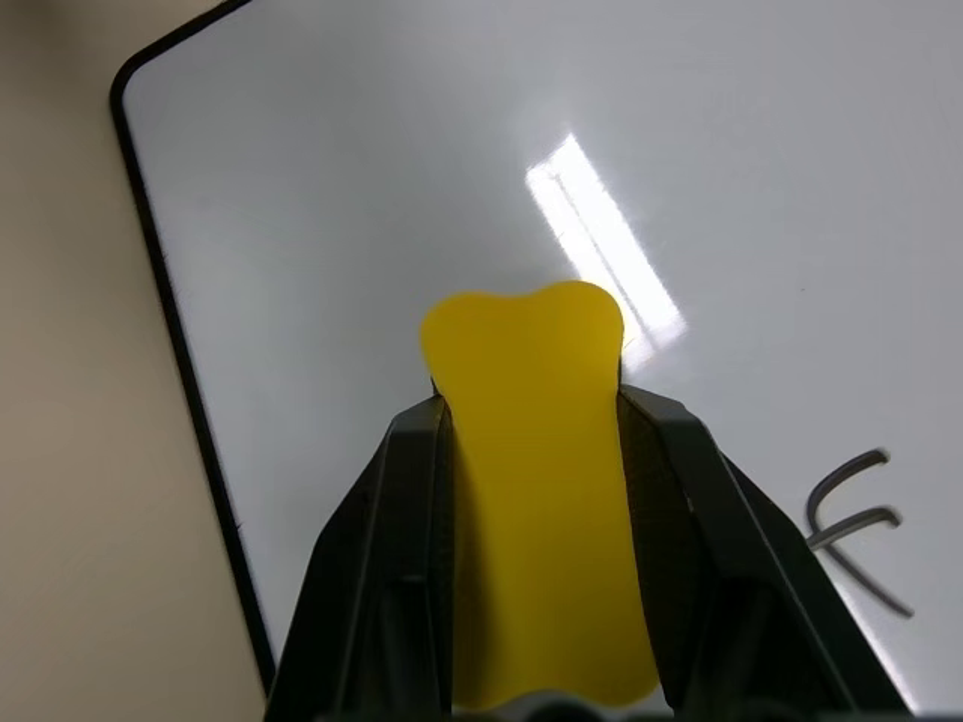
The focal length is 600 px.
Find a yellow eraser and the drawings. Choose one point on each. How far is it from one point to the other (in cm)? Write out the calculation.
Yellow eraser: at (522, 363), depth ~ 9.5 cm
Drawings: at (856, 519), depth ~ 10.8 cm
Difference in the image plane ~ 6.9 cm
Depth difference = 10.8 - 9.5 = 1.3 cm
Straight-line distance = sqrt(difference in the image plane**2 + depth difference**2) = sqrt(6.9**2 + 1.3**2) = 7.0 cm
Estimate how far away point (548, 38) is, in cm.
14.4
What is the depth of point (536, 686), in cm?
8.3
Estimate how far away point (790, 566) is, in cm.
6.2
